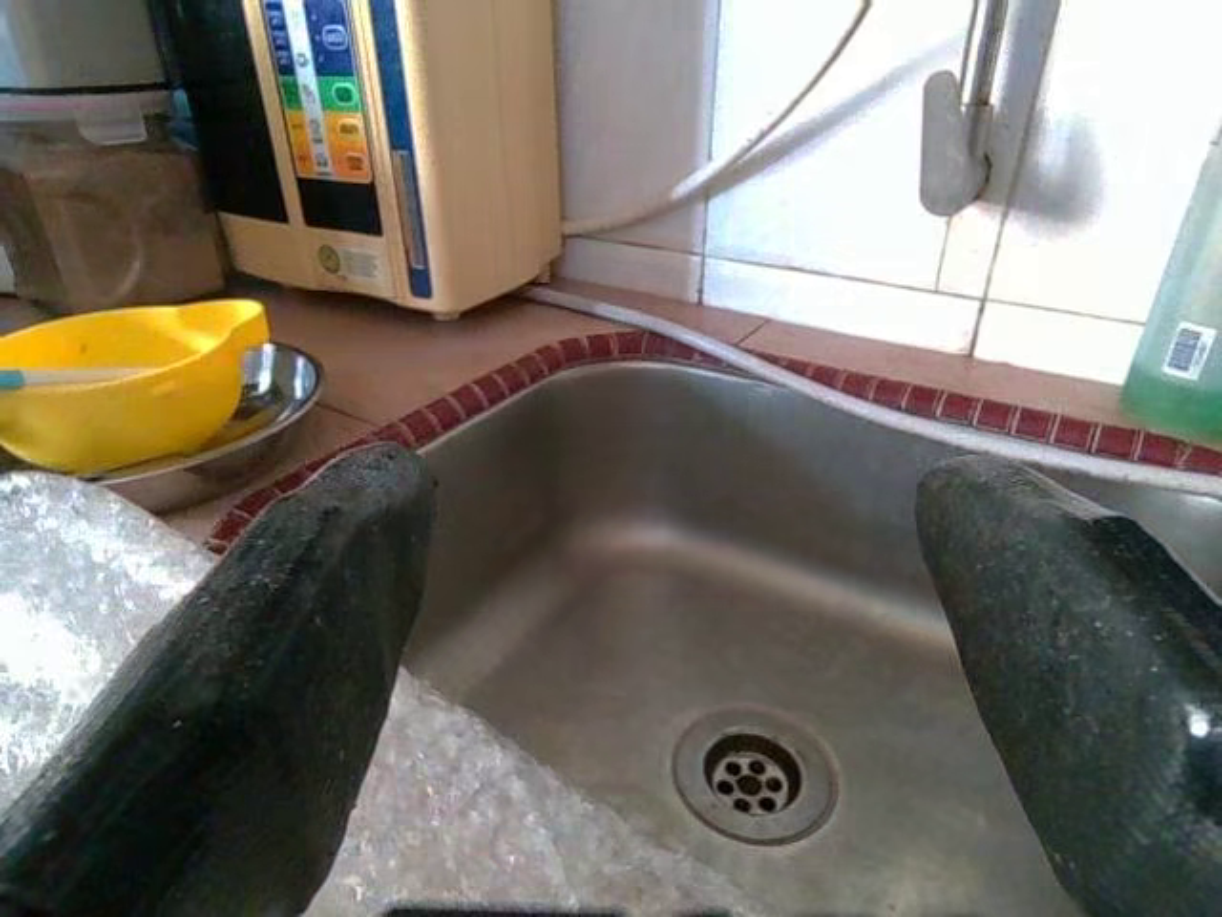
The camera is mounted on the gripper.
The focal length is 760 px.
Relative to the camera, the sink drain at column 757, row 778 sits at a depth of 40.4 cm.
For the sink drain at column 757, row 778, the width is 8.4 cm.
